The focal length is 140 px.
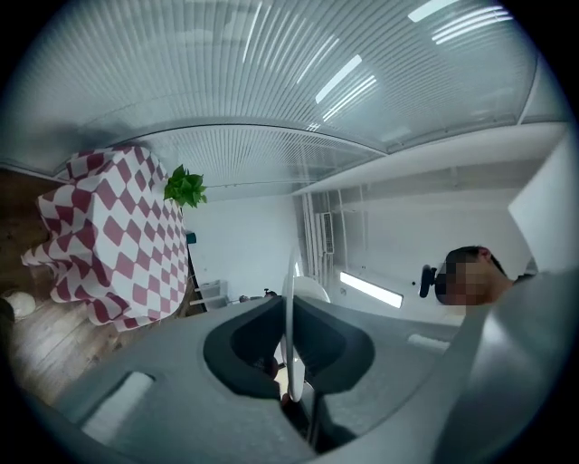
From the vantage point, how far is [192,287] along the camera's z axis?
2.38 m

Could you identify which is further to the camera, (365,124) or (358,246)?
(358,246)

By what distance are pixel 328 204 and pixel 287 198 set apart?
3.322 feet

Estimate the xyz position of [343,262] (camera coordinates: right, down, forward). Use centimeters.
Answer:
(136.8, 75.6, 314.5)

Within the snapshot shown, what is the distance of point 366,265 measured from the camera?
258.3 cm

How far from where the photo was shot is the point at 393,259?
2053mm

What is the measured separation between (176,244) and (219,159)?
633mm

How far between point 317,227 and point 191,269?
115.82 inches

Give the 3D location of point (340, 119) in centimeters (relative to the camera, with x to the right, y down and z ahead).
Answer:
(26.8, -56.5, 54.6)

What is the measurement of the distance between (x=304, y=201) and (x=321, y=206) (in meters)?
0.50

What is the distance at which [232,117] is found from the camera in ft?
1.50

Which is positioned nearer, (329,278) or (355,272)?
(355,272)

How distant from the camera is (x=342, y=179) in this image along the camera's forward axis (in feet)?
6.39

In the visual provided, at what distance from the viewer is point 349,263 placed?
9.871 ft

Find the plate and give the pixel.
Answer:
(290, 308)

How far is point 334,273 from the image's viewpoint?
11.301 ft

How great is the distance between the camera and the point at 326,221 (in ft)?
9.34

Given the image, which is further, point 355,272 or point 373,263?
point 355,272
